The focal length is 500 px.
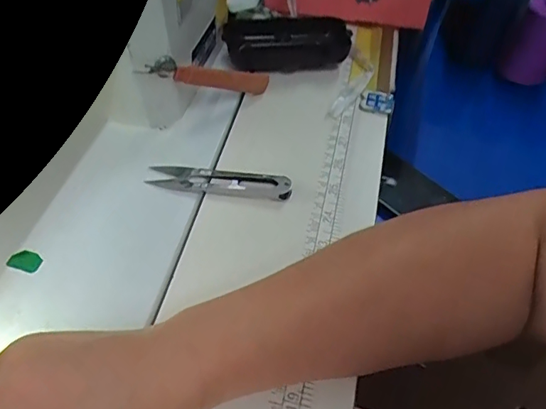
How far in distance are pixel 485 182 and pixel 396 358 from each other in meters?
0.786

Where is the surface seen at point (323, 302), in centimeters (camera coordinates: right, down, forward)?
(2.5, 4.8, 24.4)

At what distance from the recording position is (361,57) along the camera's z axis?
0.467 m

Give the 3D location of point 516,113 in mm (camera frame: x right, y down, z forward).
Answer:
(392, -147, 799)

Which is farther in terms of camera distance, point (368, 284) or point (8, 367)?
point (368, 284)

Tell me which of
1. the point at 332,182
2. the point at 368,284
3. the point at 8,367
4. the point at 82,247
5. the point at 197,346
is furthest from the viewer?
the point at 332,182

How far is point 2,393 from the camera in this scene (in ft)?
0.584

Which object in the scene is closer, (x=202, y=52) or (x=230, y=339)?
(x=230, y=339)

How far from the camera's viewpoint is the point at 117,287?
1.006 ft

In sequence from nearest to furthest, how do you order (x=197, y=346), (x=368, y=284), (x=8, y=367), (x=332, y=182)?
(x=8, y=367) → (x=197, y=346) → (x=368, y=284) → (x=332, y=182)

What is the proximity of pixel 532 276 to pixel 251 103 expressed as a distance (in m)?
0.256

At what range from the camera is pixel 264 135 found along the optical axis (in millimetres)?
397

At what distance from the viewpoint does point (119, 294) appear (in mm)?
303

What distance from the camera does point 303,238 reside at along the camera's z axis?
33.8 centimetres

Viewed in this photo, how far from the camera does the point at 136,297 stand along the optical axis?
302mm

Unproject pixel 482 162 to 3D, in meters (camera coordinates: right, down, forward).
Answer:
(0.392, -0.078, 0.928)

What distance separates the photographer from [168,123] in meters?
0.398

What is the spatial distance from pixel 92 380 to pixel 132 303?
0.336 feet

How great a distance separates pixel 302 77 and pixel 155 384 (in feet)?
1.010

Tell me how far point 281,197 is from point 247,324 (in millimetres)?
133

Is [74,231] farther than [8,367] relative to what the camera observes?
Yes

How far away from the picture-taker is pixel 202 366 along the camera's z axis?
226mm

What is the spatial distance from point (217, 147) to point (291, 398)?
197 mm
